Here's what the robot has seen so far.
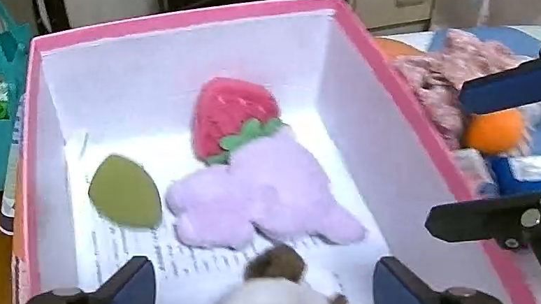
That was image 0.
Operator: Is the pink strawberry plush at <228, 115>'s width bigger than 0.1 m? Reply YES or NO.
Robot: NO
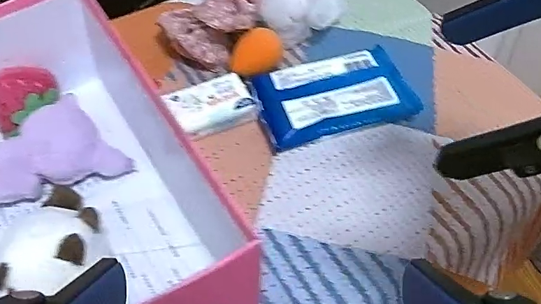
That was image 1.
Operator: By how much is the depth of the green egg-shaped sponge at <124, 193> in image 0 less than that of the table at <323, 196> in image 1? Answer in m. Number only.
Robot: 0.054
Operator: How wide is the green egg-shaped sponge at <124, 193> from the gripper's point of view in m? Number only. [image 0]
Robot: 0.052
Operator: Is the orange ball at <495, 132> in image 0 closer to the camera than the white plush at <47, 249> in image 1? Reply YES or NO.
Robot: NO
